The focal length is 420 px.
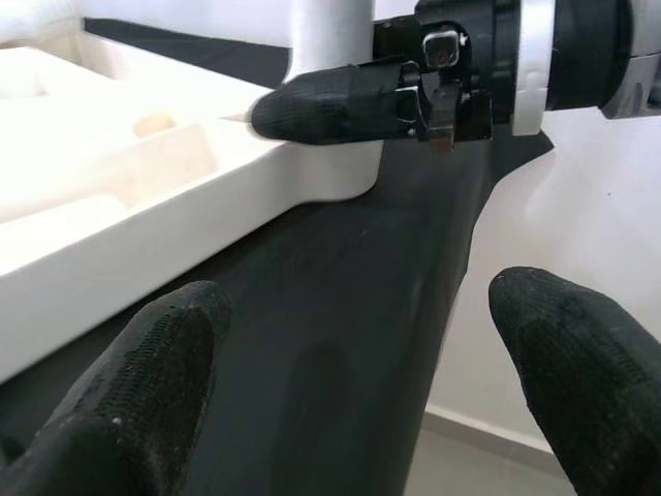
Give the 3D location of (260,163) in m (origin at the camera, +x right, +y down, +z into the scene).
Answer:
(-0.032, -0.036, 0.184)

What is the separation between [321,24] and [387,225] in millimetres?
110

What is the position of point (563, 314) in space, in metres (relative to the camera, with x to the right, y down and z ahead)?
(0.042, 0.012, 0.076)

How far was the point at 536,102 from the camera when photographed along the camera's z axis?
0.151 meters

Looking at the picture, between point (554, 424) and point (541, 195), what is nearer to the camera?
point (554, 424)

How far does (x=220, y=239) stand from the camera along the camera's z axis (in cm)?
19.1

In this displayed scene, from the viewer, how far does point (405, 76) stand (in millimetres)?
146

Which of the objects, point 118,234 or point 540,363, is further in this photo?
point 118,234

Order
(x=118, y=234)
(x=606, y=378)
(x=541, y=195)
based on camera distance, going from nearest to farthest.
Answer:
(x=606, y=378) < (x=118, y=234) < (x=541, y=195)

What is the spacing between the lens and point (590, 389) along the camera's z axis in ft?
0.218

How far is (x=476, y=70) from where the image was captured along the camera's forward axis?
0.149 metres

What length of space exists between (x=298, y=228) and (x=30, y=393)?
0.133m

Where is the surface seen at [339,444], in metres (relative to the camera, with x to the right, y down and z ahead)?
(0.002, 0.066, 0.139)

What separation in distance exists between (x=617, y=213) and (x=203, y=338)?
0.518 metres

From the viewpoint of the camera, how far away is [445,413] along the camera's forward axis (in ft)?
2.608

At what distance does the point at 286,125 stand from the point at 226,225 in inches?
2.15

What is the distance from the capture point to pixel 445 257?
0.739 feet

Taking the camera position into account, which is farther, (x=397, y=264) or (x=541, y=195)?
(x=541, y=195)

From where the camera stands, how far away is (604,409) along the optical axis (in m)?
0.063

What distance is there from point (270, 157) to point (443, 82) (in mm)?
79

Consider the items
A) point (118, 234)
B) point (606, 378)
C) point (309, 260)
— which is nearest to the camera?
point (606, 378)

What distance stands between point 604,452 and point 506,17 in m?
0.136

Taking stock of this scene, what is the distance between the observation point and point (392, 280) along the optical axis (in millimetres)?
204
